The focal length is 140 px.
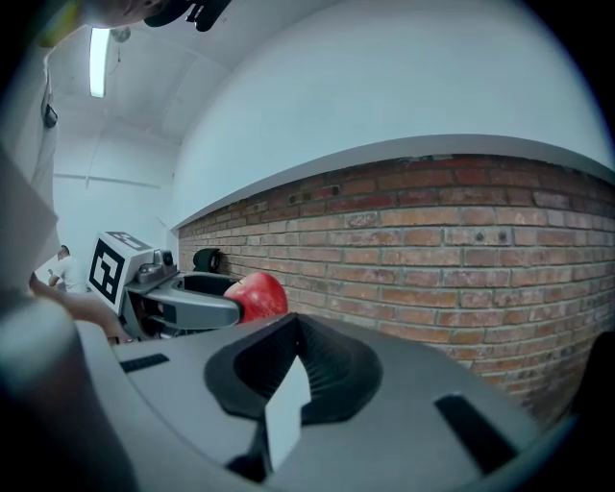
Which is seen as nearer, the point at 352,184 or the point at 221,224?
the point at 352,184

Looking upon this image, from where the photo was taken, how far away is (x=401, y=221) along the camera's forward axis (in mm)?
377

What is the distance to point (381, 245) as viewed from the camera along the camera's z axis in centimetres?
41.0

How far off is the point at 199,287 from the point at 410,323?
52.8cm

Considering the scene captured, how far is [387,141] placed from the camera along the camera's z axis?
27.3 cm

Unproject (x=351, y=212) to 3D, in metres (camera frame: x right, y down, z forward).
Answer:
(0.151, -0.107, 0.461)

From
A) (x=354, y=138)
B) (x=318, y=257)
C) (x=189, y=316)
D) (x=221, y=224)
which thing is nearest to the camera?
(x=189, y=316)

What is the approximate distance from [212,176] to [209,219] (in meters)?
0.452

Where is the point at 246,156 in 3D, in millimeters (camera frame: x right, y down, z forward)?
(-256, -391, 553)

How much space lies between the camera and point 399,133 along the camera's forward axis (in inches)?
9.89

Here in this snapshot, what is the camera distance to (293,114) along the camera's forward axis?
41.5 cm

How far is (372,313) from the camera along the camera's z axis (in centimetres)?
41.6

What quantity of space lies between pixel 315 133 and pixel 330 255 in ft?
1.299

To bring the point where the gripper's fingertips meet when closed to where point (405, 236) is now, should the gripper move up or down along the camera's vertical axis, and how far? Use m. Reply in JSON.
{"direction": "up", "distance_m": 0.078}

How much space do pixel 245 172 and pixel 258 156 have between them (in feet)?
0.293

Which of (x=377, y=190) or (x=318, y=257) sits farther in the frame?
(x=318, y=257)

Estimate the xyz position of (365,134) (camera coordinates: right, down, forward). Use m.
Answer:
(0.150, -0.277, 0.294)

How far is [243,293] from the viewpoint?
140 millimetres

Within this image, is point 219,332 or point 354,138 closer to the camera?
point 219,332

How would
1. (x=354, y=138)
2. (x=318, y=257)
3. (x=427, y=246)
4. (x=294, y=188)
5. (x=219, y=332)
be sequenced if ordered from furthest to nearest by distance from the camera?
(x=294, y=188)
(x=318, y=257)
(x=427, y=246)
(x=354, y=138)
(x=219, y=332)

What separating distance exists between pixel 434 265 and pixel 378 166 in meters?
0.343

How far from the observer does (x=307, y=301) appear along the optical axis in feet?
1.808

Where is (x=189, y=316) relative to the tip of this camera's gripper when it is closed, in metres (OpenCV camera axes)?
(-0.102, 0.014, 0.002)

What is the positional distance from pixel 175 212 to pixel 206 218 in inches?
32.62

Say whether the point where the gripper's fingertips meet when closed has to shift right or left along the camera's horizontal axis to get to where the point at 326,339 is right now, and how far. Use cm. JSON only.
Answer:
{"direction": "right", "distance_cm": 1.9}

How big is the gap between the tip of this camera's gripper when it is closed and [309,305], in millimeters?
476

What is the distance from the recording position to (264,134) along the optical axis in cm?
49.2
